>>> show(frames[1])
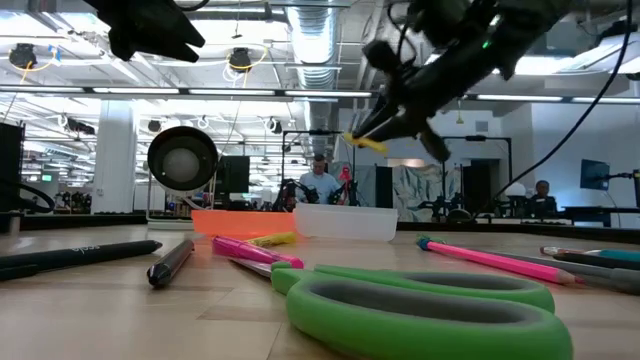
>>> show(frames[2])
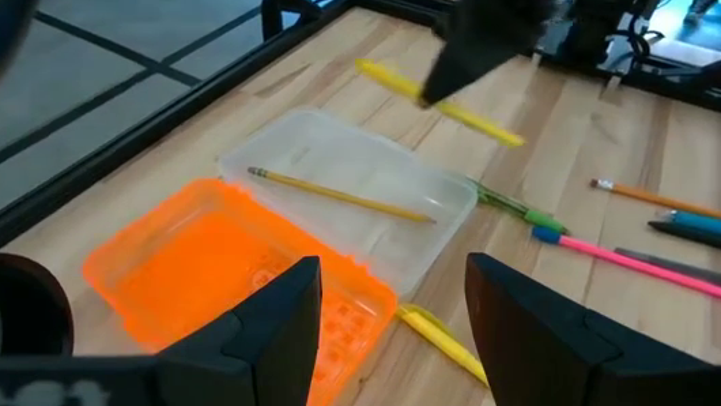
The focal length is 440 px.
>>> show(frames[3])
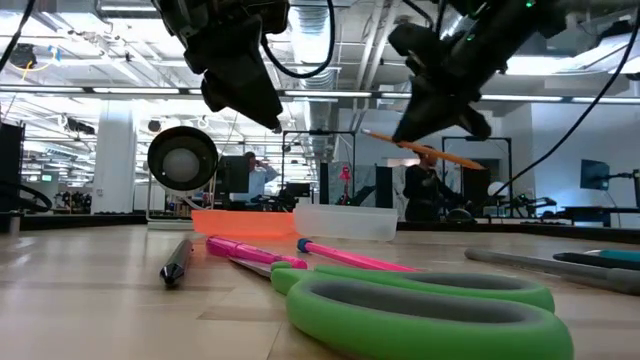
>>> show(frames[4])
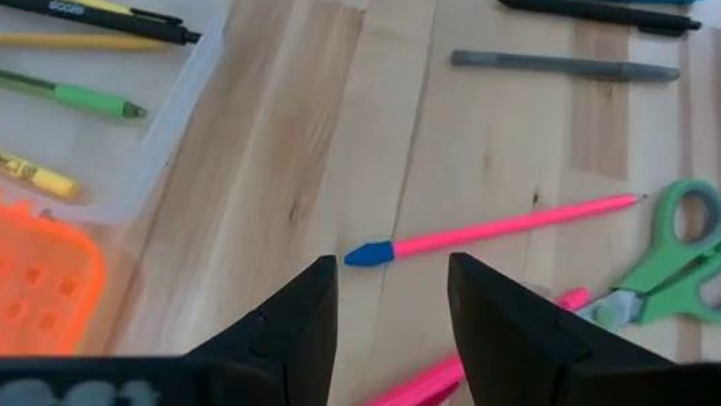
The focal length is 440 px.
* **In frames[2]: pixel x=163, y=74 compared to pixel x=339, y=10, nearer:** Pixel x=339, y=10
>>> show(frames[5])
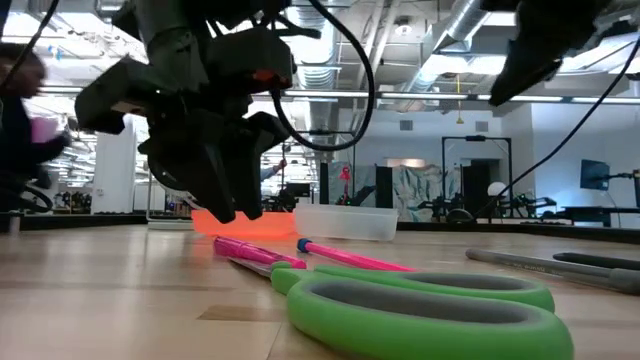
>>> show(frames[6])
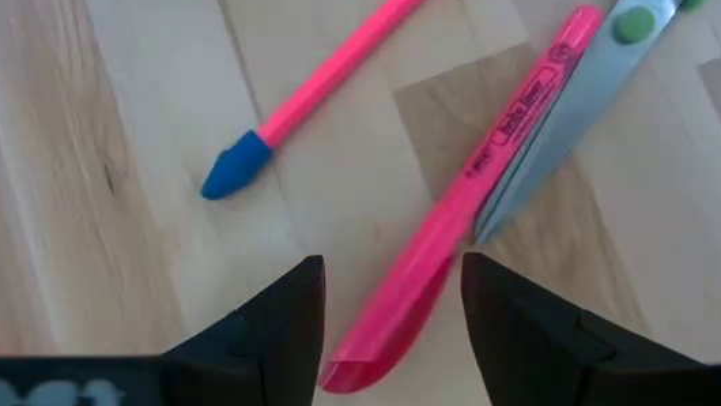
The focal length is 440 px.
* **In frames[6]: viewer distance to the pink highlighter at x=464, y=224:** 13.1 centimetres
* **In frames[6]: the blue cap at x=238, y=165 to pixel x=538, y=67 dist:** 9.6 centimetres
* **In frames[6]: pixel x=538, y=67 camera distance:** 13.4 centimetres
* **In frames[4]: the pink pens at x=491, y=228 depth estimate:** 23.9 centimetres
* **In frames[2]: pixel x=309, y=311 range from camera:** 8.8 centimetres
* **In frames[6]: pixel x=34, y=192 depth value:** 14.7 centimetres
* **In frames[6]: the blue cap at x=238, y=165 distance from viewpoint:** 13.5 centimetres
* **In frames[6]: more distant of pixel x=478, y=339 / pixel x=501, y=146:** Pixel x=501, y=146
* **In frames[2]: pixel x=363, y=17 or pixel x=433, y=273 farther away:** Pixel x=363, y=17
